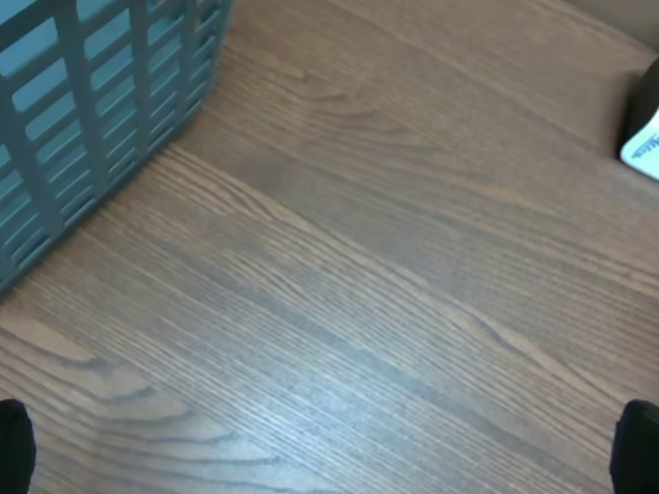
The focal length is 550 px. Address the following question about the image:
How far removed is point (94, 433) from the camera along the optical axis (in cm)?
34.1

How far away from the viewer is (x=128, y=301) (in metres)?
0.373

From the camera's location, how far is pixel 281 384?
378 millimetres

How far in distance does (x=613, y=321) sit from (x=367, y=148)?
9.71 inches

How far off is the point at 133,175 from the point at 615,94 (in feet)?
1.535

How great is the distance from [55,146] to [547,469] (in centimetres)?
38.1

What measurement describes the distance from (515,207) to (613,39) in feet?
0.845

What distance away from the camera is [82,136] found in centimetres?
26.6

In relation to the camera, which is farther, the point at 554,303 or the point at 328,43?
the point at 328,43

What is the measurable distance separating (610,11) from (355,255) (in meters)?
0.412

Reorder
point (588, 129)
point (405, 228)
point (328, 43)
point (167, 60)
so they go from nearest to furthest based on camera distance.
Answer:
point (167, 60) < point (405, 228) < point (328, 43) < point (588, 129)

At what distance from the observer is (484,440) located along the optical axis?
39.7cm

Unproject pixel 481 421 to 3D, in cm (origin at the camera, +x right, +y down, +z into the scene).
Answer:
(10.9, 12.6, 40.1)

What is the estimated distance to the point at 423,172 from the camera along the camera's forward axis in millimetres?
467

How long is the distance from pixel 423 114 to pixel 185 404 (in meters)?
0.311

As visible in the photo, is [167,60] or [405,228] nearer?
[167,60]

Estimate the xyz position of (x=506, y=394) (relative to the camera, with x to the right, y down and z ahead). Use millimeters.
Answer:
(131, 109, 413)

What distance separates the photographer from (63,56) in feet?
0.685

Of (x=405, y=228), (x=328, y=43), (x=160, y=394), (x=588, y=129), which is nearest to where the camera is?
(x=160, y=394)

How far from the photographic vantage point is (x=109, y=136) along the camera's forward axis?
29.1 centimetres

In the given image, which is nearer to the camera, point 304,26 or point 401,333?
point 401,333

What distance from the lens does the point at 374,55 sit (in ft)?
1.643

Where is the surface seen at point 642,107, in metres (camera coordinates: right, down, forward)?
(0.290, -0.129, 0.515)
